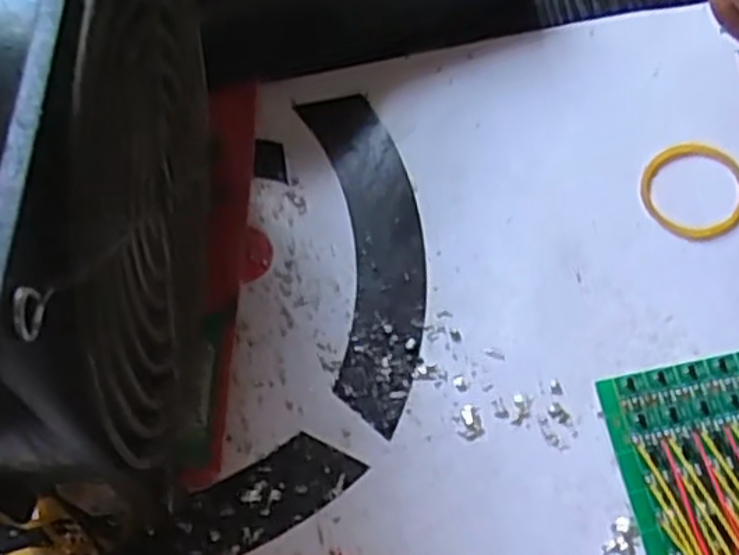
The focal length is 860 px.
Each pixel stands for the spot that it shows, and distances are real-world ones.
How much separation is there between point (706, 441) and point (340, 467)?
0.095 metres

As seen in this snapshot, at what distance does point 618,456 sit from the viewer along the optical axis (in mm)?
218

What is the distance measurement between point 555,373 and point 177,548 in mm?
109

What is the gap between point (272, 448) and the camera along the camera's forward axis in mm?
229

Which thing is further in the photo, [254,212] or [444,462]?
[254,212]

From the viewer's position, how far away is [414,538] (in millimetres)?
215

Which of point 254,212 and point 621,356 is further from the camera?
point 254,212

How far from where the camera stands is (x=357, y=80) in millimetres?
283

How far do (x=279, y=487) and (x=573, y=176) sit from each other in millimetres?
127

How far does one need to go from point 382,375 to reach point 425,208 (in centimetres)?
5.6

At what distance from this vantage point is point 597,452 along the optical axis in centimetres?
22.2

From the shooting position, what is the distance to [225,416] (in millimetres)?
235

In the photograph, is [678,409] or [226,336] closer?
[678,409]

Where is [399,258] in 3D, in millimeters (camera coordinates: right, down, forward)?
(9, -5, 253)

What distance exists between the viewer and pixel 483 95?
275mm

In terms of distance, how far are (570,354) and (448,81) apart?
0.099 meters

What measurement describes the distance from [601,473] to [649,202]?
8.3cm

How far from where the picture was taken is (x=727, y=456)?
8.47 inches

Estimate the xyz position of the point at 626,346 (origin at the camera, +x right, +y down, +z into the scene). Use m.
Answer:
(0.071, 0.019, 0.234)

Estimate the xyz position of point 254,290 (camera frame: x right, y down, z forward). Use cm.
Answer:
(-3.3, 0.4, 25.3)

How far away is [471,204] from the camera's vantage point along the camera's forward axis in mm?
260
